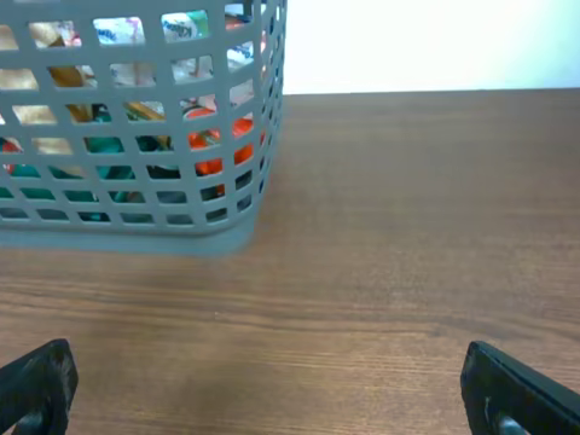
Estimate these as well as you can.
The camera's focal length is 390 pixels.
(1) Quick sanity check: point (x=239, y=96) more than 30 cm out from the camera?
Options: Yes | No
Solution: No
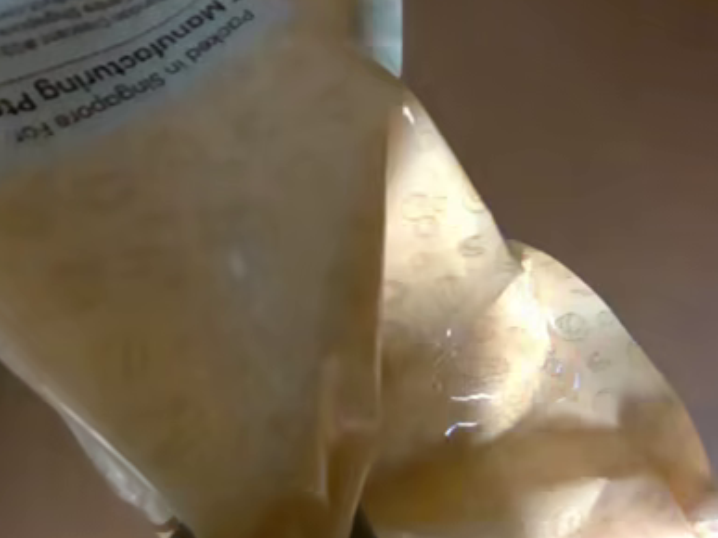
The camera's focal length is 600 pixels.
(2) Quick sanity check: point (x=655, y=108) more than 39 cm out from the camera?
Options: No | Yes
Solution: No
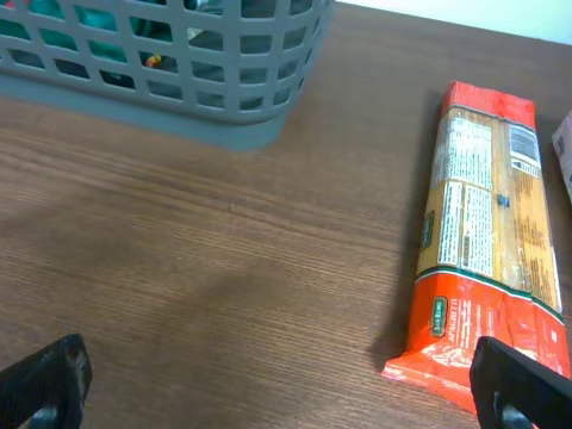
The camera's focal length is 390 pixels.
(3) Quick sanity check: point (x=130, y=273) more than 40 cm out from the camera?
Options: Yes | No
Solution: No
